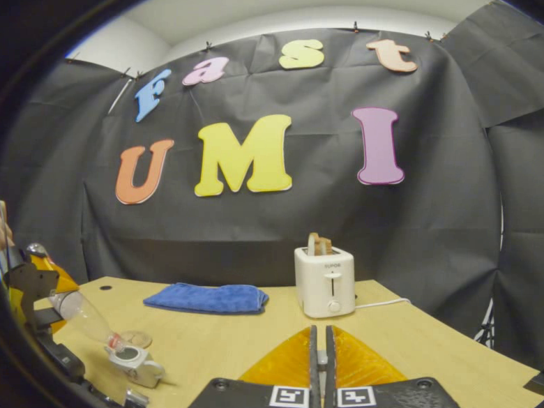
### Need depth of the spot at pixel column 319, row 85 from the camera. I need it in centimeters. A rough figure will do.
78 centimeters

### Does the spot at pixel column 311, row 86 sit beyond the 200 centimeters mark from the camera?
No

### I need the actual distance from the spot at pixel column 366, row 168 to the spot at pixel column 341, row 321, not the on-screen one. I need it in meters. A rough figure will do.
0.51 meters

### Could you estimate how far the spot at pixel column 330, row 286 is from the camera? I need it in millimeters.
465 millimeters

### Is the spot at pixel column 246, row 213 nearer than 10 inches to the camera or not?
No

